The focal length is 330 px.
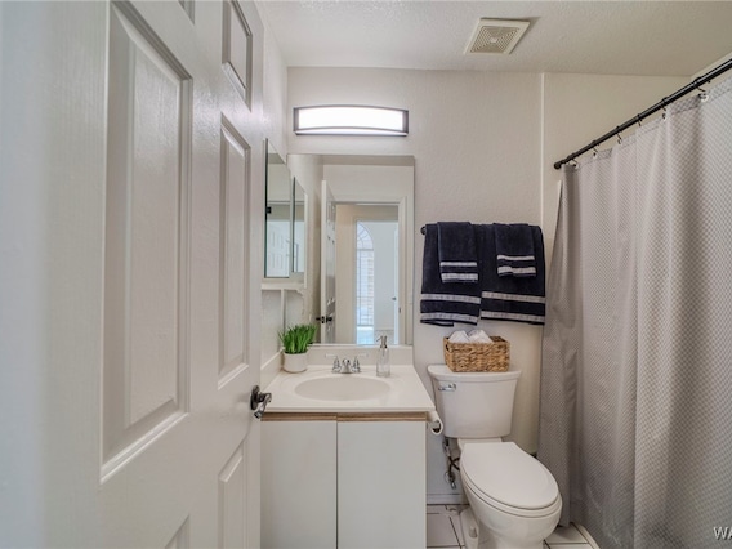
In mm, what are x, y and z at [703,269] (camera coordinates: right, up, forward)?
(1130, 16, 1076)

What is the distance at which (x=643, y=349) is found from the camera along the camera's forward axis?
1.18 metres

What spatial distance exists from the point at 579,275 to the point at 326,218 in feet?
4.34

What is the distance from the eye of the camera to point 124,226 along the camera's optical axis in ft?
1.33

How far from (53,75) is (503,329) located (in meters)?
1.85

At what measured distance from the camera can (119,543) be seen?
38cm

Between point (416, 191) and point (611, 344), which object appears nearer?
point (611, 344)

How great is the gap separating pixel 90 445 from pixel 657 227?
161 cm

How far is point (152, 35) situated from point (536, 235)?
174 cm

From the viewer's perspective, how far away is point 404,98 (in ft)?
5.80

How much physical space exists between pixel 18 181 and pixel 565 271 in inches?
74.1

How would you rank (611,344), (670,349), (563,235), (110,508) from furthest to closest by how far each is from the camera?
(563,235) → (611,344) → (670,349) → (110,508)

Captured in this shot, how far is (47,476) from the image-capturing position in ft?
0.98

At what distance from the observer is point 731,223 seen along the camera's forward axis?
38.5 inches

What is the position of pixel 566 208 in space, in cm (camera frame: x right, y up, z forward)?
(102, 34, 164)

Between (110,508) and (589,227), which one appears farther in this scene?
(589,227)

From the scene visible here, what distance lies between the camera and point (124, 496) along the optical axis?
1.29ft

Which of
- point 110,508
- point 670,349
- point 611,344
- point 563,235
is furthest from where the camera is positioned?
point 563,235

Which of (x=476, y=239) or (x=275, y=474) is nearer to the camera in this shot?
(x=275, y=474)

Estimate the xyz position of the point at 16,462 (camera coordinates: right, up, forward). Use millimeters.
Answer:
(-279, -150, 272)

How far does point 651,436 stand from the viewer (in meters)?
1.15

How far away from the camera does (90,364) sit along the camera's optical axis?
346mm

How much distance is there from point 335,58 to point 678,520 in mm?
2367
